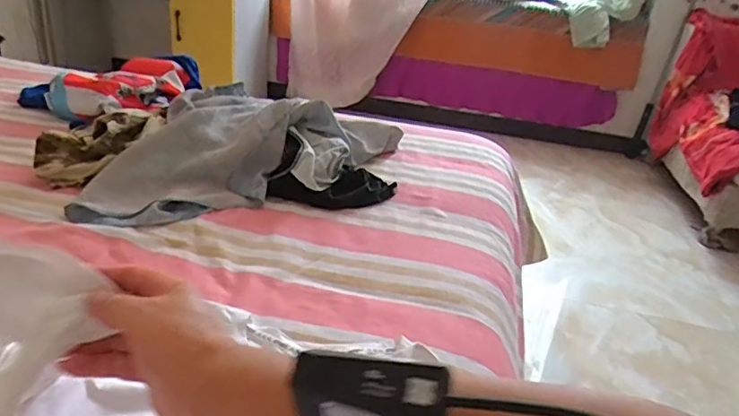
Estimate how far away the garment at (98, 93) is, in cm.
114.6
